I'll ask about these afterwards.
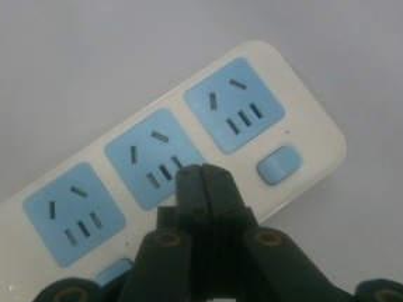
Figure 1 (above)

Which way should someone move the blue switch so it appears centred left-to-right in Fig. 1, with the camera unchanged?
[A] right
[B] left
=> [B]
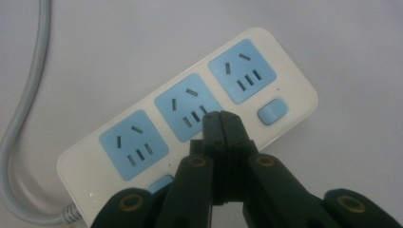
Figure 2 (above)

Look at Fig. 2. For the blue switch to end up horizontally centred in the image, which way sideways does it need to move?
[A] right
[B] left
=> [B]
